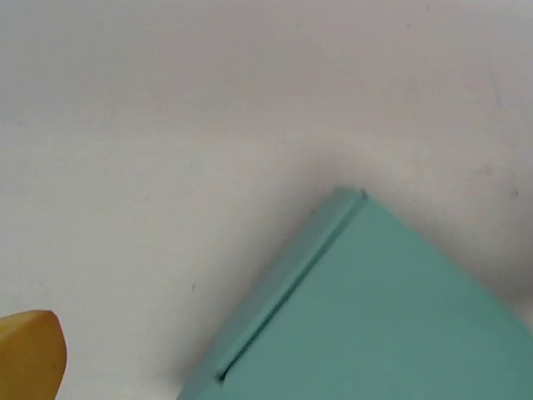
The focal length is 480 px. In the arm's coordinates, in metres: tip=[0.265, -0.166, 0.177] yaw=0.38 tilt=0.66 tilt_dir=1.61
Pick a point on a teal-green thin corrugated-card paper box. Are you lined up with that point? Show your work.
Teal-green thin corrugated-card paper box: at (366, 344)
Where the gripper would land, going straight down: (233, 271)
Gap right in the image ≈ 0.054 m
Gap up in the image ≈ -0.029 m
Image right, in the arm's axes = (cos(yaw), sin(yaw)) = (cos(0.38), sin(0.38)) = (0.929, 0.371)
Image up, in the arm's axes = (-sin(yaw), cos(yaw)) = (-0.371, 0.929)
Move = gap right × image right + gap up × image up = 0.054 × (0.929, 0.371) + (-0.029) × (-0.371, 0.929) = (0.061, -0.007) m
New position = tip + move = (0.265, -0.166) + (0.061, -0.007) = (0.326, -0.173) m
Length of the move = √(0.061² + (-0.007)²) = 0.061 m
Lined up (within 0.02 m)? 0.061 ≥ 0.02, so no
